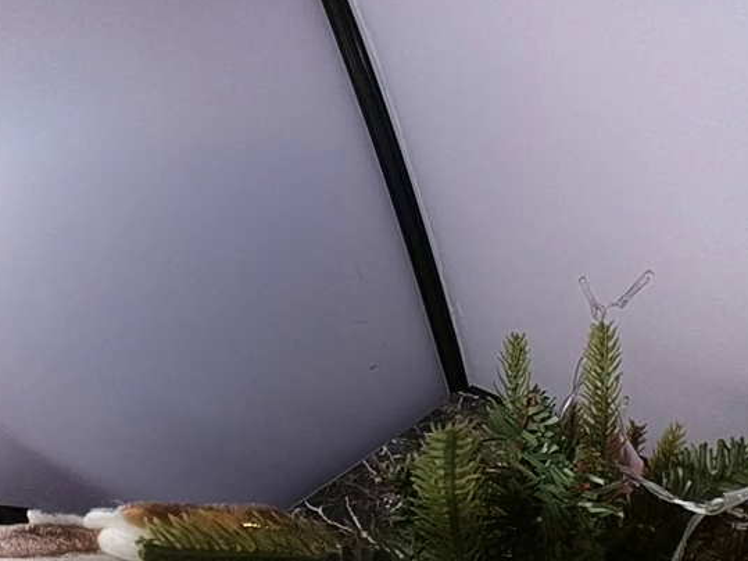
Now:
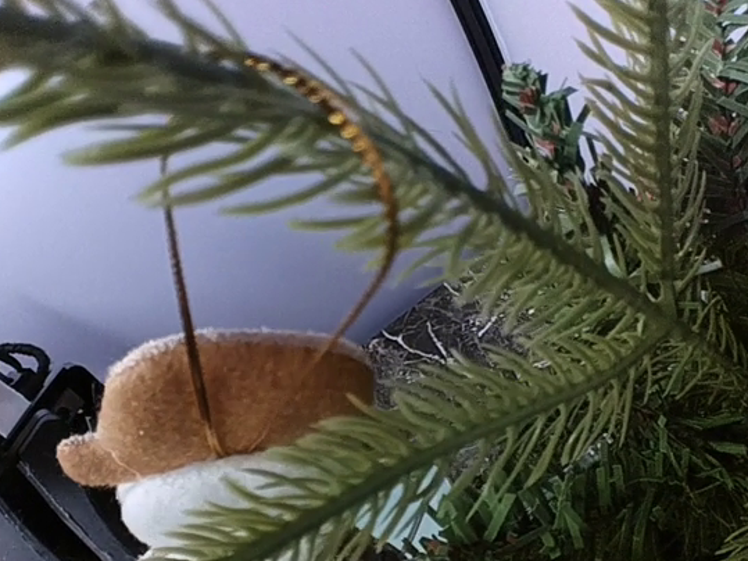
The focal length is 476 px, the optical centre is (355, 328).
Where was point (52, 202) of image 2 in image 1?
[19, 345]
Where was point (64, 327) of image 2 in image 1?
[14, 460]
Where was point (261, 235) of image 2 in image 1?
[202, 406]
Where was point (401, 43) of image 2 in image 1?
[345, 242]
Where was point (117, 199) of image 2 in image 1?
[78, 355]
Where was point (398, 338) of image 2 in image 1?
[319, 509]
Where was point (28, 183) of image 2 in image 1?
[0, 323]
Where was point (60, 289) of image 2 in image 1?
[15, 426]
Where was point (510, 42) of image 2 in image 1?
[441, 245]
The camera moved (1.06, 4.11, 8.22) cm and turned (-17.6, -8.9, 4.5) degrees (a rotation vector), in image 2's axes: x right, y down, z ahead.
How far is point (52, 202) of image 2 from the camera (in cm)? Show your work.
Same point in image 1: (19, 345)
Lens distortion: too large to triangulate
Depth by eye ≈ 49.4 cm
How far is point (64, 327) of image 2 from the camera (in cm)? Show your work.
Same point in image 1: (14, 460)
Lens distortion: too large to triangulate
Depth by eye ≈ 56.6 cm
